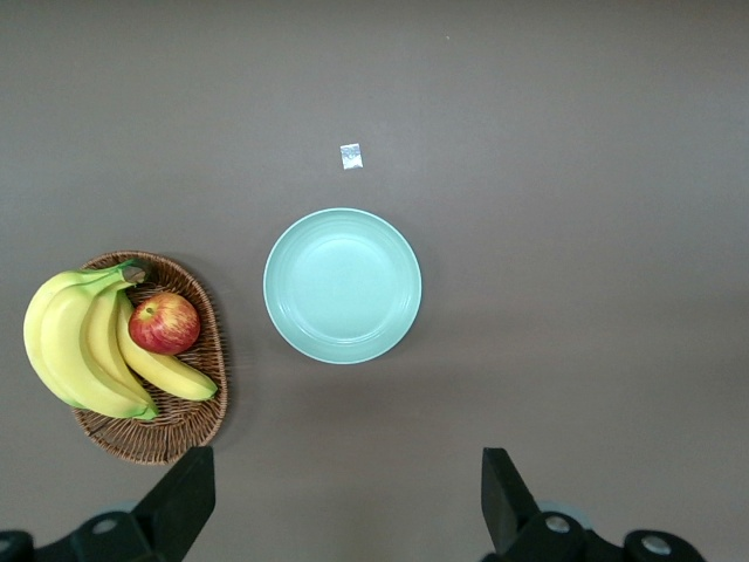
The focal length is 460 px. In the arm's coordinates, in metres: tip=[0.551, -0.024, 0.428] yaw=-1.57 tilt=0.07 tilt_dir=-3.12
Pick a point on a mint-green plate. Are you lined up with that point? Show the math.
Mint-green plate: pixel (342, 281)
Spot straight below the gripper: (369, 283)
Error right in the picture ≈ -0.036 m
Error up in the picture ≈ 0.003 m
Picture right, in the arm's axes = (cos(yaw), sin(yaw)) = (cos(-1.57), sin(-1.57)) = (0.001, -1.000)
Picture up, in the arm's axes = (-sin(yaw), cos(yaw)) = (1.000, 0.001)
Move = error right · picture right + error up · picture up = -0.036 · (0.001, -1.000) + 0.003 · (1.000, 0.001) = (0.003, 0.036) m
Target = tip + move = (0.551, -0.024) + (0.003, 0.036) = (0.554, 0.012) m
Distance to move = √(0.003² + 0.036²) = 0.036 m
Lined up (within 0.02 m)? 0.036 ≥ 0.02, so no
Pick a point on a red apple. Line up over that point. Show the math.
Red apple: pixel (165, 322)
Spot straight below the gripper: (369, 283)
Error right in the picture ≈ -0.239 m
Error up in the picture ≈ -0.033 m
Picture right, in the arm's axes = (cos(yaw), sin(yaw)) = (cos(-1.57), sin(-1.57)) = (0.001, -1.000)
Picture up, in the arm's axes = (-sin(yaw), cos(yaw)) = (1.000, 0.001)
Move = error right · picture right + error up · picture up = -0.239 · (0.001, -1.000) + (-0.033) · (1.000, 0.001) = (-0.033, 0.239) m
Target = tip + move = (0.551, -0.024) + (-0.033, 0.239) = (0.518, 0.215) m
Distance to move = √((-0.033)² + 0.239²) = 0.241 m
Lined up to begin with (within 0.02 m)? 0.241 ≥ 0.02, so no
